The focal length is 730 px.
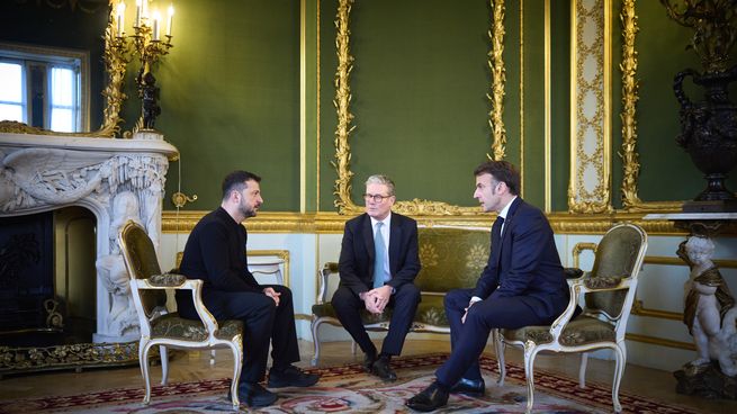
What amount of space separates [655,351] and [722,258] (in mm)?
825

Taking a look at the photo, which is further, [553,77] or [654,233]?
[553,77]

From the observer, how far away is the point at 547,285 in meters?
3.71

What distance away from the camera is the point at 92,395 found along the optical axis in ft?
13.0

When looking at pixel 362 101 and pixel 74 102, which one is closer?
pixel 74 102

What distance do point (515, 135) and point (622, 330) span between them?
2631 millimetres

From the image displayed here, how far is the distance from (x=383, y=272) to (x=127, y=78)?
2.39 meters

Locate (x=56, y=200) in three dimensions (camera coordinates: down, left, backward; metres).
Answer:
(-0.04, 2.01, -4.73)

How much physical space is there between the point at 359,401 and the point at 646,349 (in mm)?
2292

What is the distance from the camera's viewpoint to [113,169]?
4.80 metres

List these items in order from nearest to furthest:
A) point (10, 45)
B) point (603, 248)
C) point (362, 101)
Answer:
point (603, 248)
point (10, 45)
point (362, 101)

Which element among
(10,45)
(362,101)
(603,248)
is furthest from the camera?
(362,101)

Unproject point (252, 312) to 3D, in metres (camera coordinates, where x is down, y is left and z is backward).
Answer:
(0.54, 0.59, -3.76)

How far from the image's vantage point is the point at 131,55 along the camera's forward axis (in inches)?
212

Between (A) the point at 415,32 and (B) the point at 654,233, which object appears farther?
(A) the point at 415,32

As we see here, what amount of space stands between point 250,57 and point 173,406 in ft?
10.3

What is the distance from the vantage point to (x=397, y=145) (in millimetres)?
6078

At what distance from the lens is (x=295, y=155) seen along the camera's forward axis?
6098 millimetres

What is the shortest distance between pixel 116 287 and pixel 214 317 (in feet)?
4.71

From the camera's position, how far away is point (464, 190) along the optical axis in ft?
20.1

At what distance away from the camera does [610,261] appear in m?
4.05

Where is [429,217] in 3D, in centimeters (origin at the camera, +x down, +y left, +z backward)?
(9, -50, -602)

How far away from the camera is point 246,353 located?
380cm
